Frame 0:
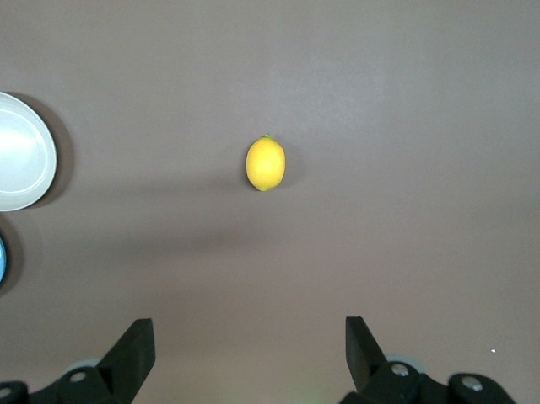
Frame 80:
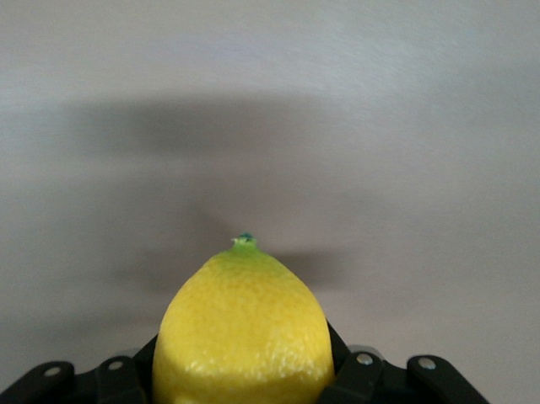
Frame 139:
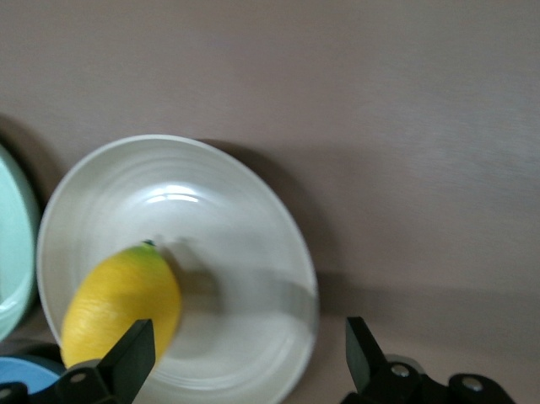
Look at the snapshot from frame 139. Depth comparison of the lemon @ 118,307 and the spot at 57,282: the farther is the spot at 57,282.
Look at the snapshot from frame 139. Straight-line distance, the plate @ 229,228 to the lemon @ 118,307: 7.7 centimetres.
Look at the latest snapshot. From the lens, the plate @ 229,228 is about 20.8 centimetres away.
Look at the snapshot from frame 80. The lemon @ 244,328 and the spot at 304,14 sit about 14.6 centimetres from each other.
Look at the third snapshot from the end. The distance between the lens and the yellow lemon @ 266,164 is 51.3 centimetres.
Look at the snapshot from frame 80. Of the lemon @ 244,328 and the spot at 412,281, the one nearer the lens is the lemon @ 244,328.
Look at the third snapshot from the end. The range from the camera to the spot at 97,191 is 57.3 centimetres.
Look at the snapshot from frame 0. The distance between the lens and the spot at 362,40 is 53.0 centimetres.
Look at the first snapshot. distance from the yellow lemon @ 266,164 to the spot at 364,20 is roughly 28.4 centimetres
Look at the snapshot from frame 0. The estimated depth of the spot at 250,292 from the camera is 61.7 centimetres.
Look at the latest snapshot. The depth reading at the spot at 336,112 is 18.9 centimetres.
